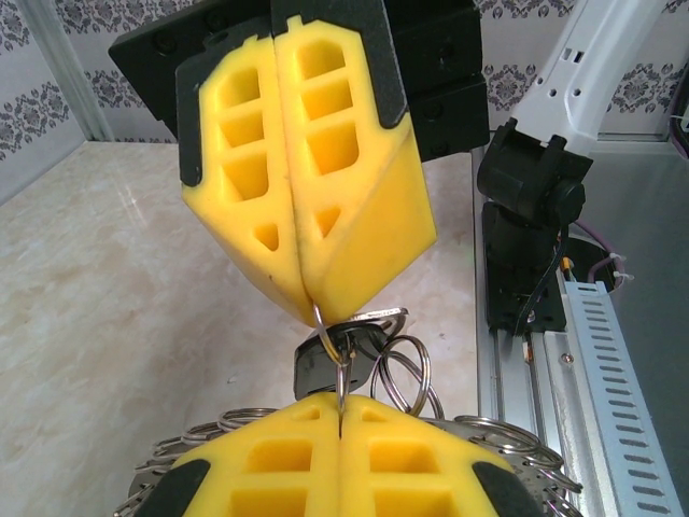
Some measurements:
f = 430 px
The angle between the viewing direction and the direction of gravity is 48 deg.
